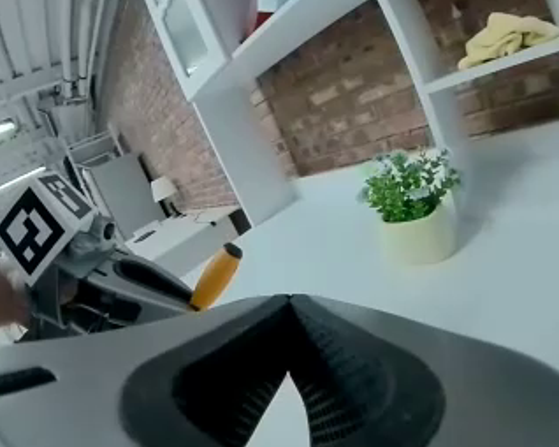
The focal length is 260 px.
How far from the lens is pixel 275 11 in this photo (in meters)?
0.449

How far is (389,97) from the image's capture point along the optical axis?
682 mm

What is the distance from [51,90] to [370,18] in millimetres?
4242

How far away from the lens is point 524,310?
242 millimetres

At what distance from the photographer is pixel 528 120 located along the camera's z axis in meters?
0.462

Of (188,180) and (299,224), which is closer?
(299,224)

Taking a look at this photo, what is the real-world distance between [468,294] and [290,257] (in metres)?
0.410

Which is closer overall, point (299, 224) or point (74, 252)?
point (74, 252)

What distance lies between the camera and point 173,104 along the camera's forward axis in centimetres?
161.1

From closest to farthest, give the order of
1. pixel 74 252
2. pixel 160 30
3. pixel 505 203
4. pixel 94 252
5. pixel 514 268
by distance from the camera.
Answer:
pixel 74 252
pixel 94 252
pixel 514 268
pixel 505 203
pixel 160 30

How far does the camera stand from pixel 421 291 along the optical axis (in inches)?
14.36

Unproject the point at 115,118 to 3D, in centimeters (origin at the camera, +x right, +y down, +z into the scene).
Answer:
(-203.5, -119.2, 280.8)

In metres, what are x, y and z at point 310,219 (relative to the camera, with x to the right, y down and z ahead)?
(0.093, -0.012, 0.815)

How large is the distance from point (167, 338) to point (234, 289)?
0.581 metres

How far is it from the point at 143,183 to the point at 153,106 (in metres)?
1.061

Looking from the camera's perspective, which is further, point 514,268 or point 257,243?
point 257,243

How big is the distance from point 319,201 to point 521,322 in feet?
2.398

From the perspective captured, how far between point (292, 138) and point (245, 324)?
1.025 m

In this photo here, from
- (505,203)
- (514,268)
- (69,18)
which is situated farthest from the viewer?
(69,18)

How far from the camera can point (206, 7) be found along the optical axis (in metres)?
0.556

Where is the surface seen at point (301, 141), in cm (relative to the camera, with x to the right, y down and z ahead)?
(8.7, -32.3, 101.8)

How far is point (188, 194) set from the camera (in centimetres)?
214.3

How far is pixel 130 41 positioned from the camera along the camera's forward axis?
5.313ft
